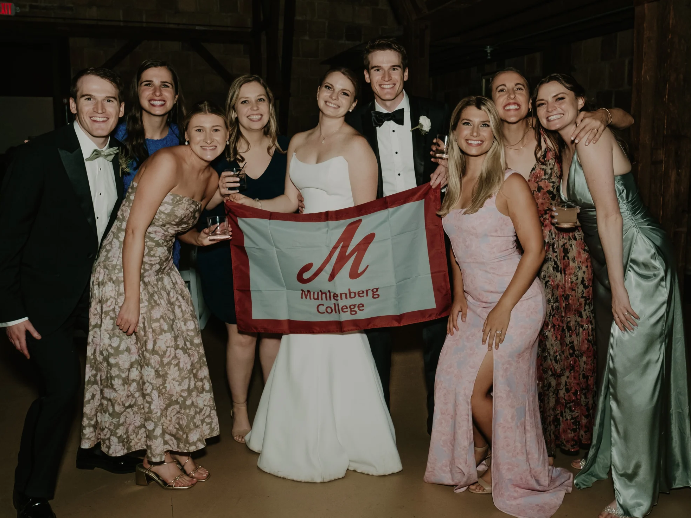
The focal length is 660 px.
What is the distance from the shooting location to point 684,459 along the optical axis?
112 inches

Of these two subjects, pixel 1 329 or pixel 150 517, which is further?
pixel 1 329

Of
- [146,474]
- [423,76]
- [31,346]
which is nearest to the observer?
[31,346]

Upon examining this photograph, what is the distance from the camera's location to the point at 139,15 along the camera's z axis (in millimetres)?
11156

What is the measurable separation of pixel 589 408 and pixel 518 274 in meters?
0.96

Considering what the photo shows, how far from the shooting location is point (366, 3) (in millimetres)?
12445

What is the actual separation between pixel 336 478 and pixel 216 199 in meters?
1.46

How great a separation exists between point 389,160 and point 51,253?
1656 millimetres

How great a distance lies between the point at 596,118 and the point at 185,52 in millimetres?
10149

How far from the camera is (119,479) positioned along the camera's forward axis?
10.4 ft

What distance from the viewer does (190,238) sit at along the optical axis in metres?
3.28

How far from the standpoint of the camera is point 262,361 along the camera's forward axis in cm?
363

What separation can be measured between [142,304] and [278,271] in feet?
2.07

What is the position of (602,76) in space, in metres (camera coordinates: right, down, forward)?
(3.40, -2.41, 8.69)

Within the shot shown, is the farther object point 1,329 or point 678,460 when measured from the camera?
point 1,329

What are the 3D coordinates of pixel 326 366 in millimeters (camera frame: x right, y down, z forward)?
(-88, 495, 3054)

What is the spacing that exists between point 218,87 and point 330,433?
9.85 meters

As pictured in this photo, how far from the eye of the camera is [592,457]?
295 cm

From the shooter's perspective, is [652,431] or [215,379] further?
[215,379]

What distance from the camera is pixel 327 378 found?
3.05 meters

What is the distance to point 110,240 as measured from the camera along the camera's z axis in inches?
112

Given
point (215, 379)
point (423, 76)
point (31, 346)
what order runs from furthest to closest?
1. point (423, 76)
2. point (215, 379)
3. point (31, 346)

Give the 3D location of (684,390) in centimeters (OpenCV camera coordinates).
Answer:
(140, 55, 274)
